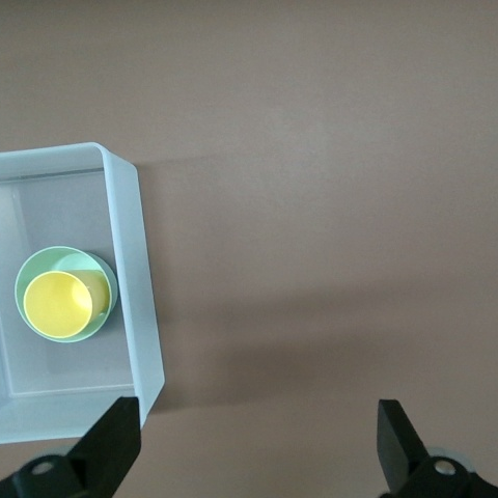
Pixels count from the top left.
- For the fingers to point straight at the white bin seen at [133, 260], how much horizontal and vertical travel is needed?
1: right by 17 centimeters, then down by 3 centimeters
2: left by 17 centimeters, then down by 3 centimeters
3: left by 17 centimeters, then up by 3 centimeters
4: right by 17 centimeters, then up by 3 centimeters
- 3: left by 17 centimeters, then up by 3 centimeters
- In gripper-forward terms, how far away is the white bin seen at [133, 260] from the tips?
1: 17 centimeters
2: 10 centimeters
3: 30 centimeters
4: 6 centimeters
- 3: 30 centimeters
